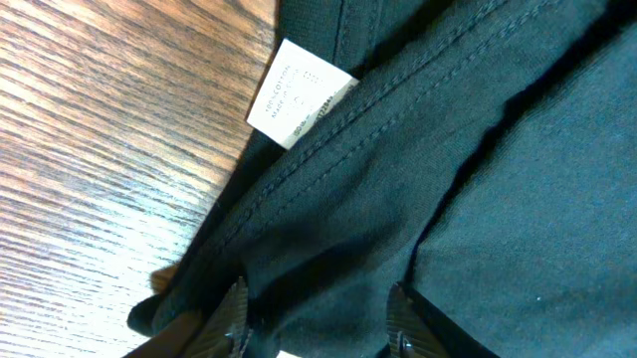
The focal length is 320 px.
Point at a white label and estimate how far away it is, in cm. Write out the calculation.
Pixel: (306, 86)
Edges: (274, 139), (321, 59)
Apparent size = √((321 - 274)² + (139 - 59)²) = 93 px
Real size ≈ 2.7 cm
Distance from the camera = focal length · real size / apparent size = 320 · 2.7 / 93 = 9.3 cm
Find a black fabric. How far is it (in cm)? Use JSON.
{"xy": [452, 188], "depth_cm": 11.2}
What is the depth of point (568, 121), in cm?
10.9
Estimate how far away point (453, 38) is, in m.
0.09
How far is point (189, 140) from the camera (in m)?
0.10
